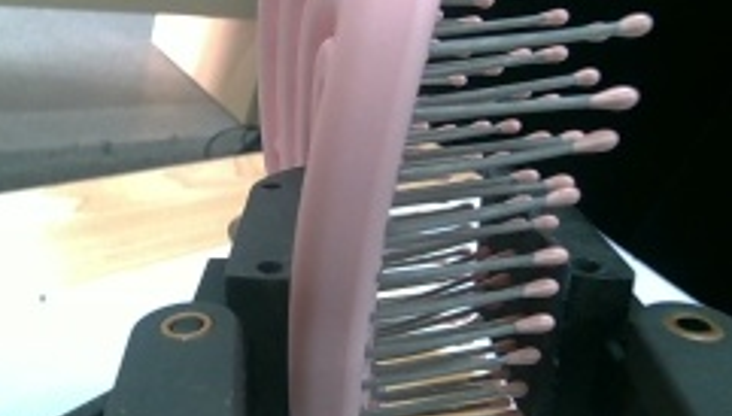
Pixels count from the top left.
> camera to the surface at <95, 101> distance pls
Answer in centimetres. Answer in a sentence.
The range from the camera to the surface at <95, 101> is 175.2 cm.
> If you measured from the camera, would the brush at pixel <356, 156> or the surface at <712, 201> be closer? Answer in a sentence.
Between the brush at pixel <356, 156> and the surface at <712, 201>, the one more in the foreground is the brush at pixel <356, 156>.
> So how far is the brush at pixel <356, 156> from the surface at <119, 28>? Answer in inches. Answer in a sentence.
Measured point to point, the brush at pixel <356, 156> and the surface at <119, 28> are 91.8 in apart.
